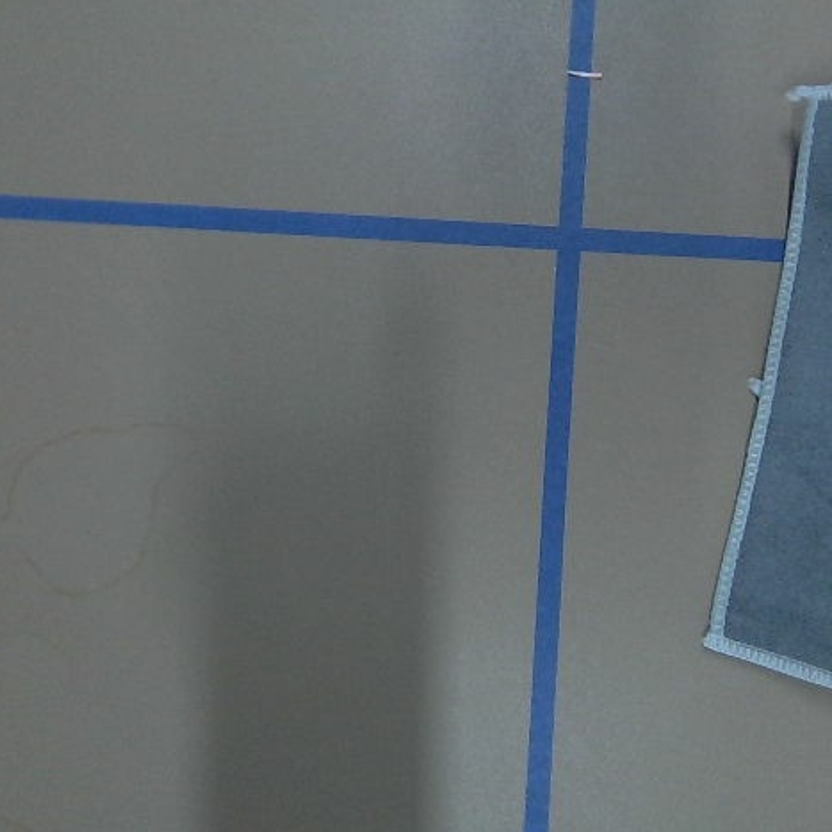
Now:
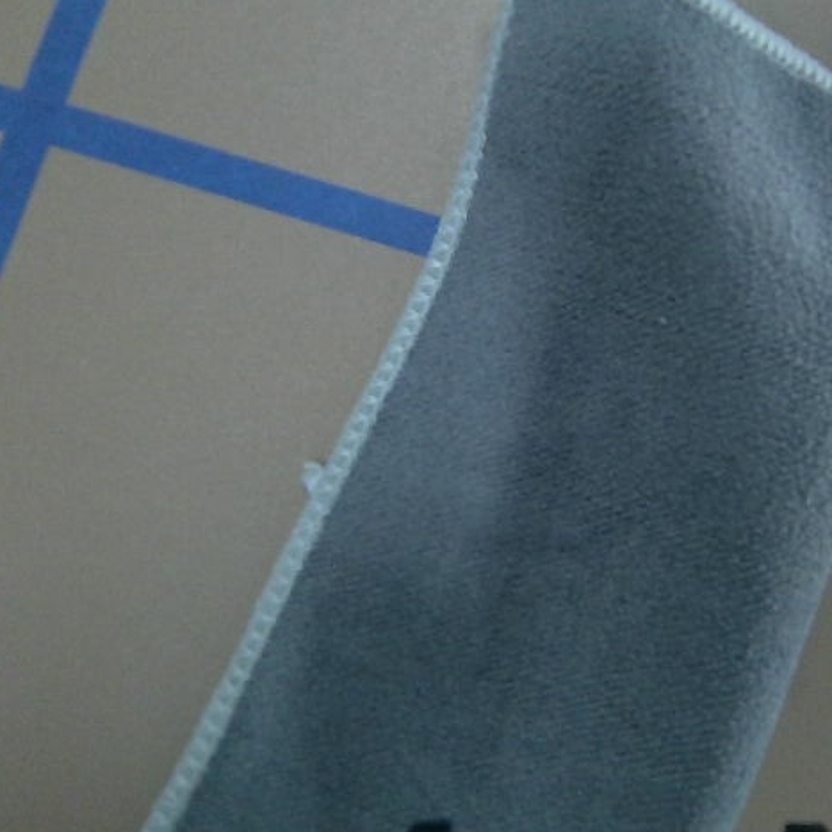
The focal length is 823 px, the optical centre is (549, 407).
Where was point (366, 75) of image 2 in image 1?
[725, 175]
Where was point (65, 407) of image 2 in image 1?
[628, 379]
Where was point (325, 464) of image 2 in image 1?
[761, 376]
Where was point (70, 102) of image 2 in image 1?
[583, 226]
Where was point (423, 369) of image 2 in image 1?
[796, 318]
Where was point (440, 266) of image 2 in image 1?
[793, 265]
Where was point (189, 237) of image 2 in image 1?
[663, 281]
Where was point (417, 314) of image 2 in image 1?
[787, 292]
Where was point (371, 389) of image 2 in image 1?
[774, 334]
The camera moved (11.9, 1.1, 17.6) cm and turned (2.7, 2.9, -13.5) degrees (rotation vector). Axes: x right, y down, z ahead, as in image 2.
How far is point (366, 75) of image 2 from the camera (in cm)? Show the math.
Same point in image 1: (725, 175)
Lens distortion: small
Corrected for the turn = (725, 175) rotated by (-2.7, -2.9, 13.5) degrees = (724, 260)
Shift in x = 724 − 366 = 358 px
Pixels from centre = 724 − 549 = 175 px
Depth = (focal length × move right − pixels from centre × move ahead) ÷ shift = (823 × 11.9 − 175 × 17.6) ÷ 358 = (9793.7 − 3080) ÷ 358 = 6713.7 ÷ 358 = 18.8 cm
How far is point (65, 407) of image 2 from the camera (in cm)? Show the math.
Same point in image 1: (628, 379)
Lens distortion: small
Corrected for the turn = (628, 379) rotated by (-2.7, -2.9, 13.5) degrees = (586, 432)
Shift in x = 586 − 65 = 521 px
Pixels from centre = 586 − 549 = 37 px
Depth = (focal length × move right − pixels from centre × move ahead) ÷ shift = (823 × 11.9 − 37 × 17.6) ÷ 521 = (9793.7 − 651.2) ÷ 521 = 9142.5 ÷ 521 = 17.5 cm
